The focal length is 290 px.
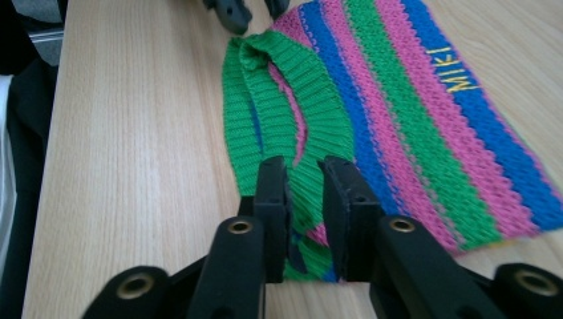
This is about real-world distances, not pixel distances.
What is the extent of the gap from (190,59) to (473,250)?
19.6 cm

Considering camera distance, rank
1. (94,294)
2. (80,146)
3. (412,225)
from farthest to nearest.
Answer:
1. (80,146)
2. (94,294)
3. (412,225)

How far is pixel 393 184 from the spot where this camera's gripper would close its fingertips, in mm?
54

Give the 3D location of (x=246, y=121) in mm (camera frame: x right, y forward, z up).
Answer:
(-20, 165, 21)

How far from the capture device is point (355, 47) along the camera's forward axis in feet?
0.631

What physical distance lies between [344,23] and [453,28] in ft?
0.287

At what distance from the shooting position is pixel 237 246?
62mm

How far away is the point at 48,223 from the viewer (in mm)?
139

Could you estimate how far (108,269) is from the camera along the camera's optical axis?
0.129 meters

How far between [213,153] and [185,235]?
0.046 metres

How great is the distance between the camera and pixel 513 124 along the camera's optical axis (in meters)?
0.174

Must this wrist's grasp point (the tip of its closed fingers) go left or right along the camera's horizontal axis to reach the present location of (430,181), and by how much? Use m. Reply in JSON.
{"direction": "right", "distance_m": 0.067}

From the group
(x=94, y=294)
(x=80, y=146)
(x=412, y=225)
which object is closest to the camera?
(x=412, y=225)

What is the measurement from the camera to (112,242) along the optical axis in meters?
0.135

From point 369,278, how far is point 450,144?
112mm

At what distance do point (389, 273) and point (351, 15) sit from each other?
7.60 inches

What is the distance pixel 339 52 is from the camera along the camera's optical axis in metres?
0.189

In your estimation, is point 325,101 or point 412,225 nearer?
point 412,225

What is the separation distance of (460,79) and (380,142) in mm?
73

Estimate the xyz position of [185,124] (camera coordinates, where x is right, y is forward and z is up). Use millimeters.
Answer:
(-56, 168, 20)

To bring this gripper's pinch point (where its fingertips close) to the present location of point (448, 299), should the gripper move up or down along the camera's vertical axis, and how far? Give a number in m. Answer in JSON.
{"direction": "down", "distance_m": 0.017}

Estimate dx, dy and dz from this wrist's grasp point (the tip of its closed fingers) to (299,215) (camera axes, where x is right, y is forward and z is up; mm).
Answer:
(-2, 2, -16)

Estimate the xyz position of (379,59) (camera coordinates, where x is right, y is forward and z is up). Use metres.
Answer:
(0.064, 0.187, 0.065)

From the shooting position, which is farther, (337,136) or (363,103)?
(363,103)

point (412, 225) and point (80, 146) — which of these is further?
point (80, 146)

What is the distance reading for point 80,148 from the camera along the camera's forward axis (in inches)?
6.30

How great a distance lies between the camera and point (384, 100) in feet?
0.562
